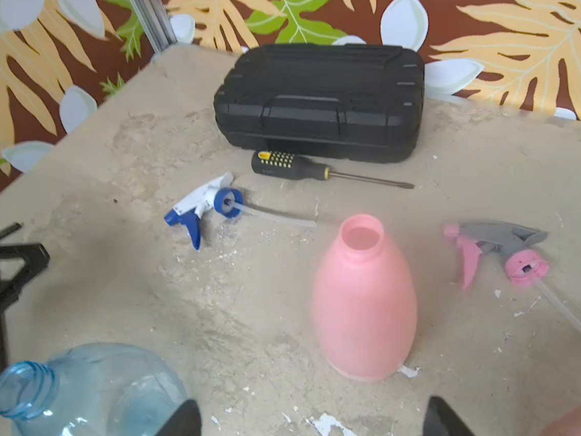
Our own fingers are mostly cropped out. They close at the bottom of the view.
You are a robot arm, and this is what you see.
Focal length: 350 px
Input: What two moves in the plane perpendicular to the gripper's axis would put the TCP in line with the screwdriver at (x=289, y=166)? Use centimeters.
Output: Go 2.7cm to the left and 3.9cm down.
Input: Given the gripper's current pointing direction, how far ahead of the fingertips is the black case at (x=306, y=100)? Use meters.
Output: 0.347m from the fingertips.
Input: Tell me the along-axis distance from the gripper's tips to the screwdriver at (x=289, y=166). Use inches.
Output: Roughly 12.7in.
